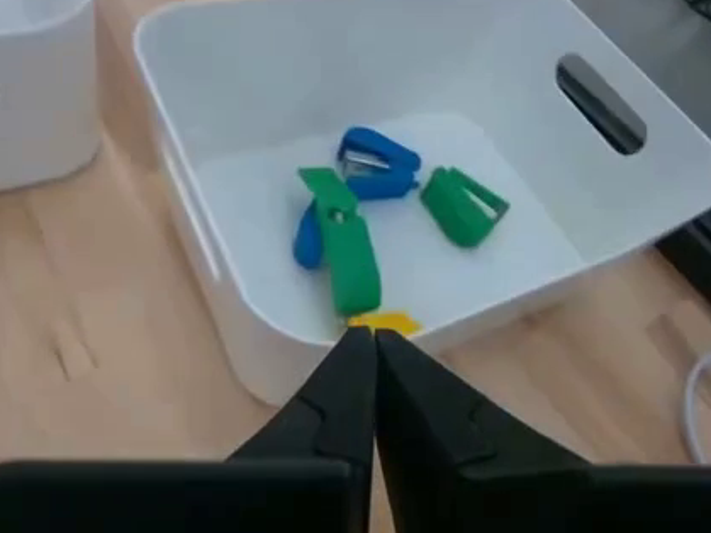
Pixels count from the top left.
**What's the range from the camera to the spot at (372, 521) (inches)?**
Approx. 7.7 in.

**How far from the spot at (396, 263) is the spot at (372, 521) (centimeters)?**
Approx. 10.7 cm.

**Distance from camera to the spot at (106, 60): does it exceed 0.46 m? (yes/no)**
No.

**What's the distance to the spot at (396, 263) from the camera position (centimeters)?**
Approx. 25.2 cm.

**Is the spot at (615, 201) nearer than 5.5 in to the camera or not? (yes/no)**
No.

